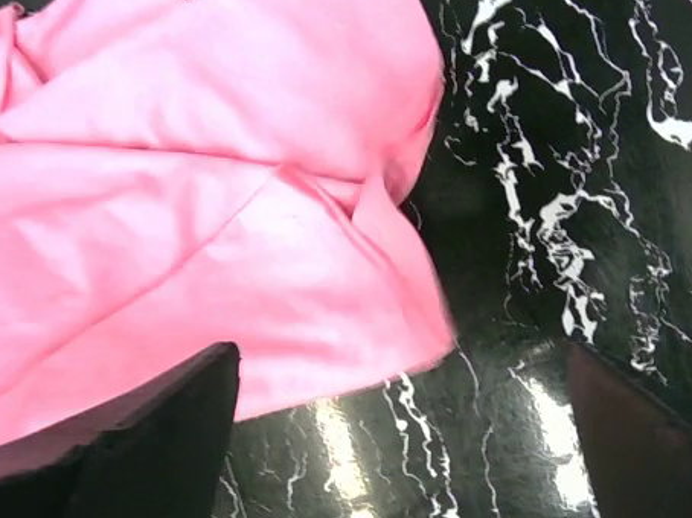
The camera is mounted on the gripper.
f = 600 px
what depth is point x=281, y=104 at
Its depth is about 387 mm.

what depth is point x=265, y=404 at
Its depth is about 392 mm.

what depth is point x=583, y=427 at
Its depth is about 135 mm.

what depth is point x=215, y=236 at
Its depth is about 405 mm.

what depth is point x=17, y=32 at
Its depth is about 429 mm.

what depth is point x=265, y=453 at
Its depth is about 411 mm.

